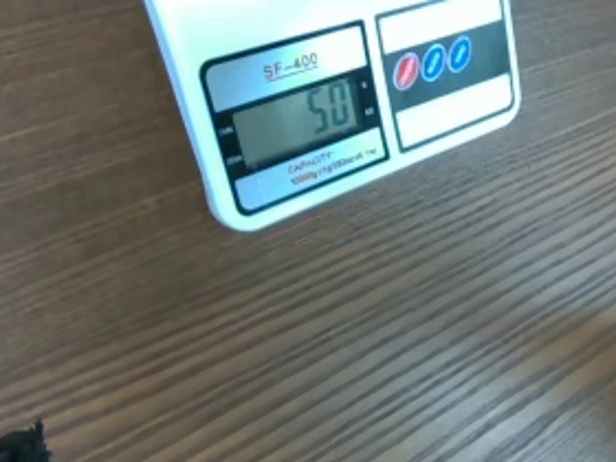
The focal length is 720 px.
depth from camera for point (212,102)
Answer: 0.243 m
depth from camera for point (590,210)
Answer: 0.364 m
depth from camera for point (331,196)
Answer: 0.290 m
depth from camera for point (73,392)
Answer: 0.251 m
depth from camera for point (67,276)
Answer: 0.247 m
